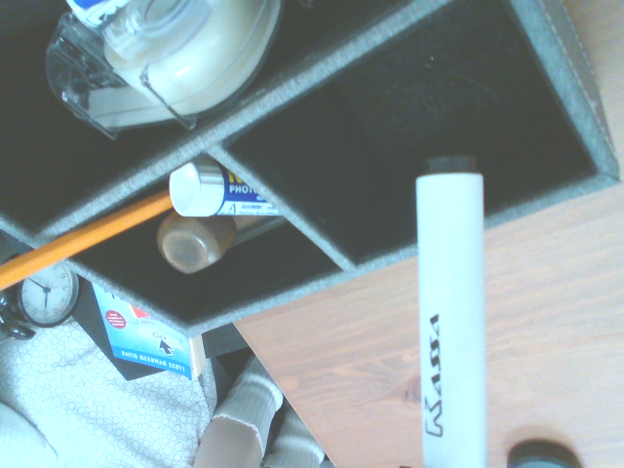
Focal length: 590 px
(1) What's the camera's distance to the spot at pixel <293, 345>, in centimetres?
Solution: 33.5cm
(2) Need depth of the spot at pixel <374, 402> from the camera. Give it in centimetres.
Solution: 34.2cm
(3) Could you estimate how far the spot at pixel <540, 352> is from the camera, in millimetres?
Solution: 290mm
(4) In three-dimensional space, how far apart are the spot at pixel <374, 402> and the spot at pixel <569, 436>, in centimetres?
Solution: 10.3cm
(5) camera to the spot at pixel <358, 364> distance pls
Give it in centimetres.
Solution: 32.9cm
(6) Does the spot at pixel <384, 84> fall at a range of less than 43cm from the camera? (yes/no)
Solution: yes
